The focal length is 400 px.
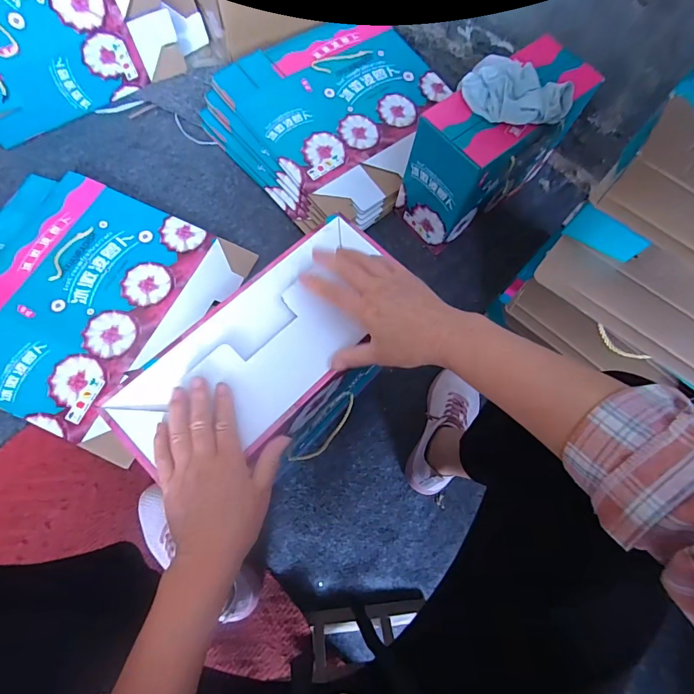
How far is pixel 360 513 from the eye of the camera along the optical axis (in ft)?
2.295

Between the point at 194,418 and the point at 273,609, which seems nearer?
the point at 194,418

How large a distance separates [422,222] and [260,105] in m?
0.447

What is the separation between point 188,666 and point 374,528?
45.1cm

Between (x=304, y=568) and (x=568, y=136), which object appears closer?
(x=304, y=568)

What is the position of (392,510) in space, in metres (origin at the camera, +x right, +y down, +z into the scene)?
(0.080, 0.289, 0.707)

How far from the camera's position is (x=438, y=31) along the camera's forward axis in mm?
1025

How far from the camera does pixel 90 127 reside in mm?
955

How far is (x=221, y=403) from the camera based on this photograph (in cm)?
37.4

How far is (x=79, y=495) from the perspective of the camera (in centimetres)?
68.7

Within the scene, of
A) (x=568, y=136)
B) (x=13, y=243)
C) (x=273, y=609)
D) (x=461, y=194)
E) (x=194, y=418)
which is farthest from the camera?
(x=568, y=136)

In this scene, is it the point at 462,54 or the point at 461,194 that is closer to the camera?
the point at 461,194

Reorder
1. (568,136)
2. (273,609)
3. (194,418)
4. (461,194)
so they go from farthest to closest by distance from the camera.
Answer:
(568,136), (461,194), (273,609), (194,418)

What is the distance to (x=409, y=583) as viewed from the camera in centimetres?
67.0

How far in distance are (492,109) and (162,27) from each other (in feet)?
2.615

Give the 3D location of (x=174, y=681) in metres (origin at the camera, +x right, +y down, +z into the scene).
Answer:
(-0.116, 0.224, 0.268)

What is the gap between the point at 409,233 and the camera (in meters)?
0.915

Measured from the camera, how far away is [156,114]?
0.971 m

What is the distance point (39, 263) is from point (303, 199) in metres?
0.548

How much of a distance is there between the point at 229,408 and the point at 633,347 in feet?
1.739

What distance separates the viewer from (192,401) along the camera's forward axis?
0.366m

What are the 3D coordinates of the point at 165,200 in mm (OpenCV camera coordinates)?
(-404, -327, 893)

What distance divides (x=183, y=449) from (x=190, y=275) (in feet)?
1.810
